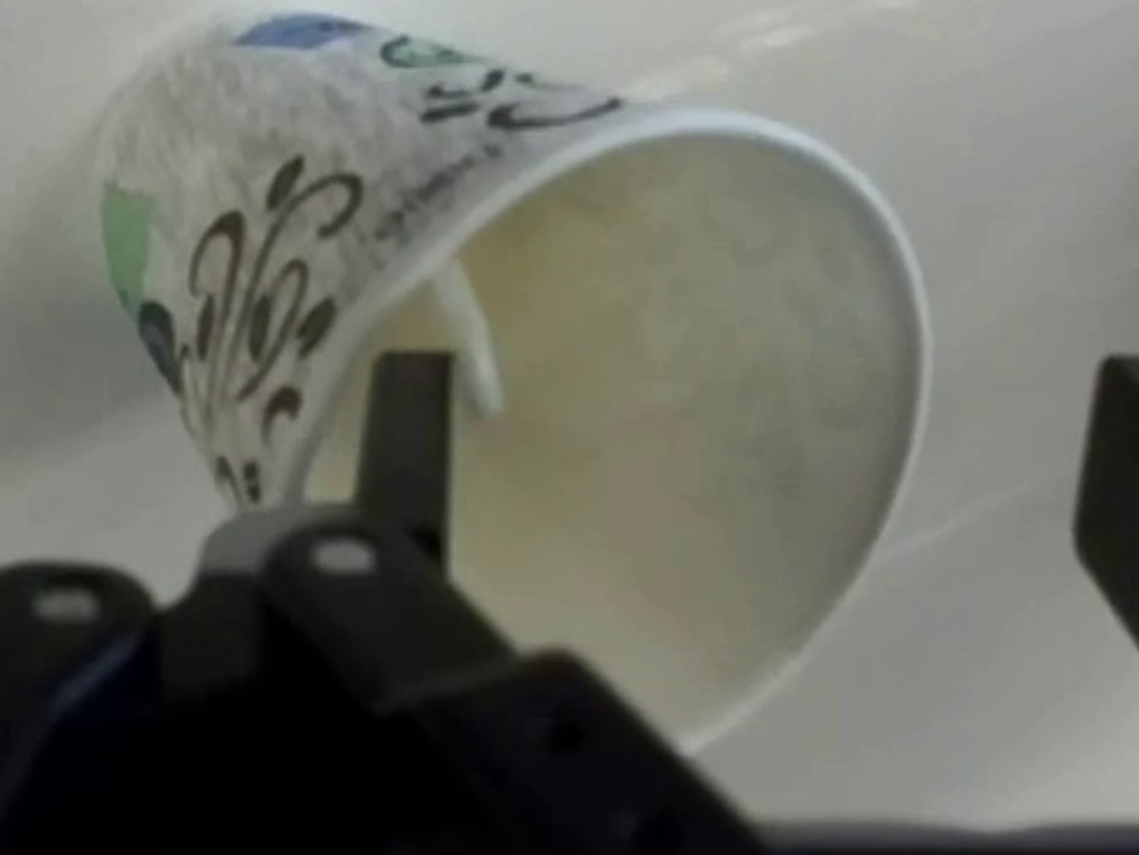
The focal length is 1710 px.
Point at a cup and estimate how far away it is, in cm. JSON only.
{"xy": [371, 199], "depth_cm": 19.1}
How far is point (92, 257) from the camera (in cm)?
27.8
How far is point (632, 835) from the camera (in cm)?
8.7
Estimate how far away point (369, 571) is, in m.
0.120
